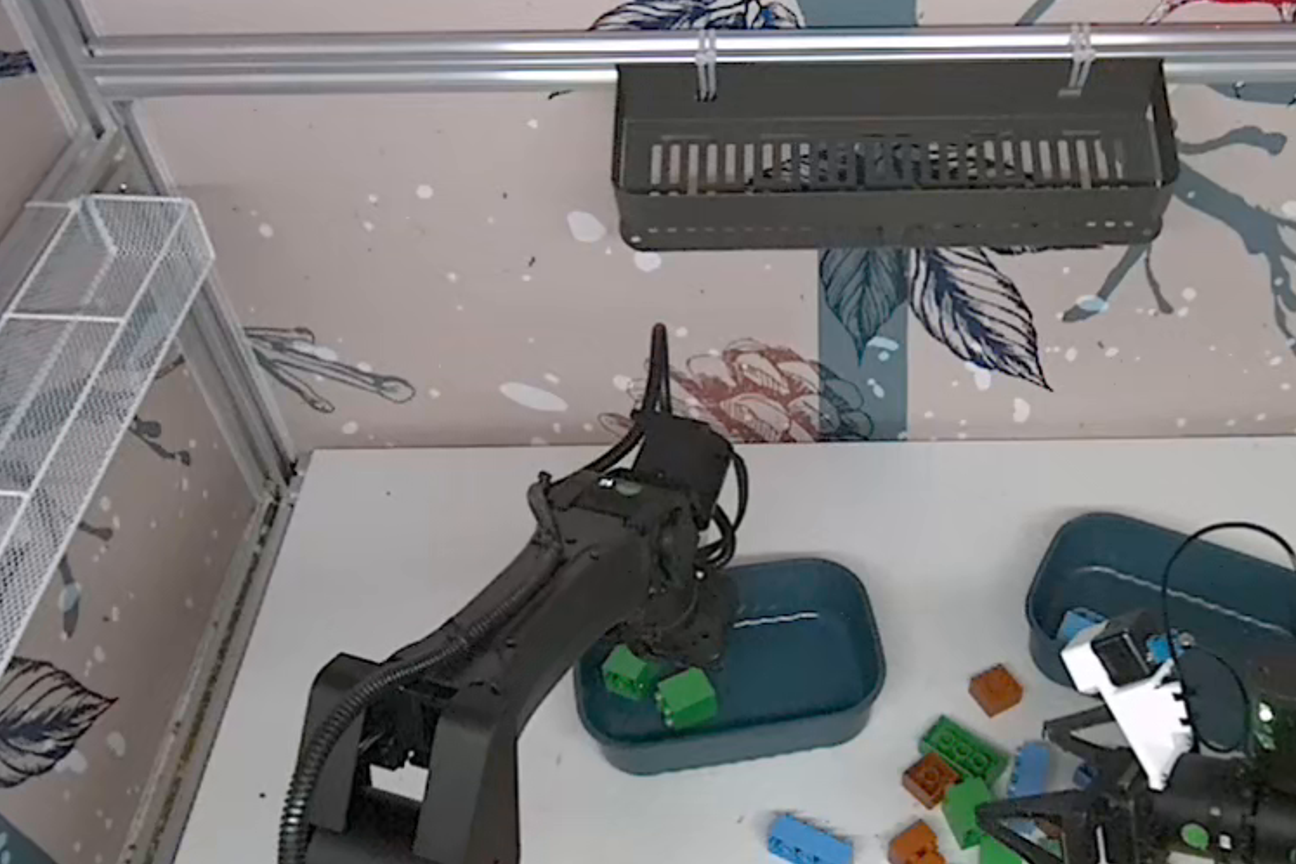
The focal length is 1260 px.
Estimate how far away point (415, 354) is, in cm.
121.8
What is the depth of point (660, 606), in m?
0.834
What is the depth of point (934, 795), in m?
0.981
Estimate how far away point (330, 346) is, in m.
1.204
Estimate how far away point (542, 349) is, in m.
1.208
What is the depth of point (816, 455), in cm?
126.7
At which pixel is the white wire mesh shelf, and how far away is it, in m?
(23, 420), 0.841 m
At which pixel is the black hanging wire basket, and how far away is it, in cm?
(729, 155), 110.1 cm
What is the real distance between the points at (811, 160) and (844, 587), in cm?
37.4
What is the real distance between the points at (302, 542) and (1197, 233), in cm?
87.6
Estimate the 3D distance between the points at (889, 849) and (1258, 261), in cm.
63.2
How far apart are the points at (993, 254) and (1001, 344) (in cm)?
10.1
